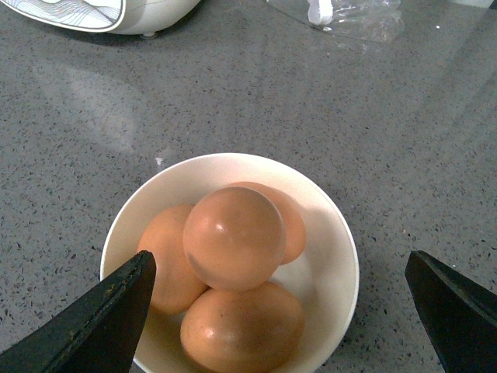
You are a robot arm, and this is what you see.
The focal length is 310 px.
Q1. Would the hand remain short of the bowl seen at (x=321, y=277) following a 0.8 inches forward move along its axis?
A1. yes

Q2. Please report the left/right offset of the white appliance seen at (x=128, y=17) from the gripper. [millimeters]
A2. My estimate is 117 millimeters left.

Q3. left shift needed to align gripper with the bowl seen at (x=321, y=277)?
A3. no

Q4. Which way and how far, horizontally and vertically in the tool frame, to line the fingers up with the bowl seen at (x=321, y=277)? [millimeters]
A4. You'd move 30 millimeters right and 52 millimeters down.

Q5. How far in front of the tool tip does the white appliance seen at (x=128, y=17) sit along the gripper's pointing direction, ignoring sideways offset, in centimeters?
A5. The white appliance seen at (x=128, y=17): 23.8 centimeters.

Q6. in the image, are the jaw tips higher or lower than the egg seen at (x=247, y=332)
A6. In the image, the jaw tips appear higher than the egg seen at (x=247, y=332).

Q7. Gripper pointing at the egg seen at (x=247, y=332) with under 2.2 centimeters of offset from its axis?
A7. no

